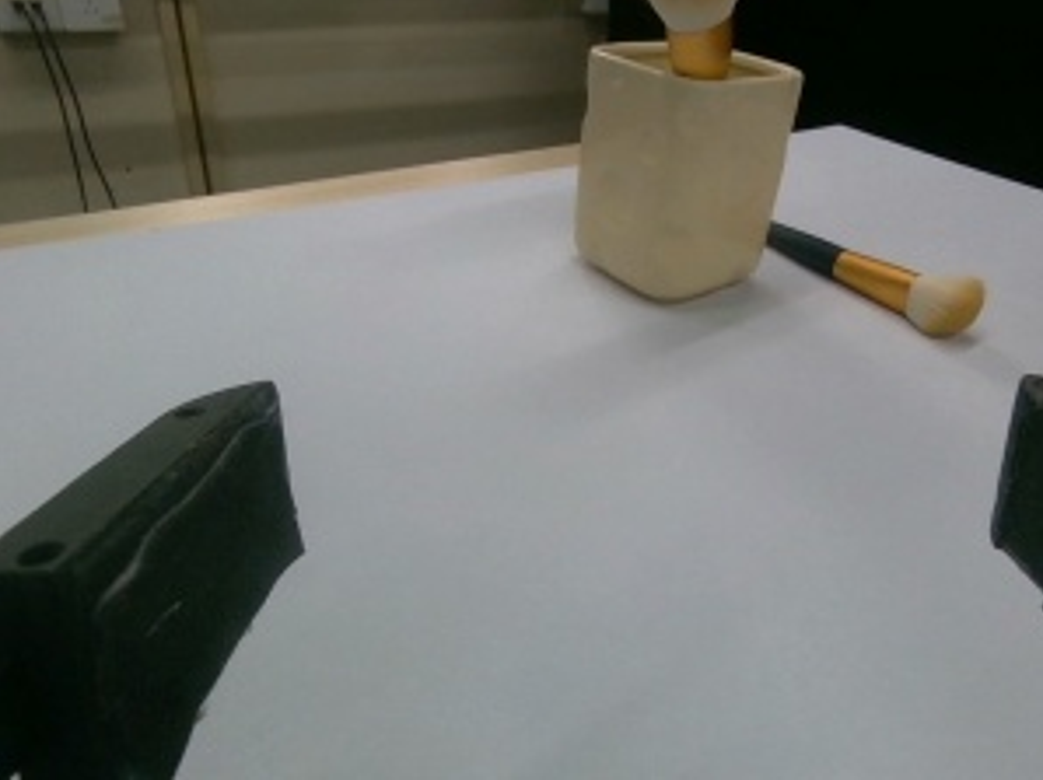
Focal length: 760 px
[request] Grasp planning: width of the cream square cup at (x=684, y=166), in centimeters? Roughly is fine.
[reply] Around 10 centimeters
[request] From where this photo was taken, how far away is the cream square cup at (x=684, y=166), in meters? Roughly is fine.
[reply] Around 0.34 meters
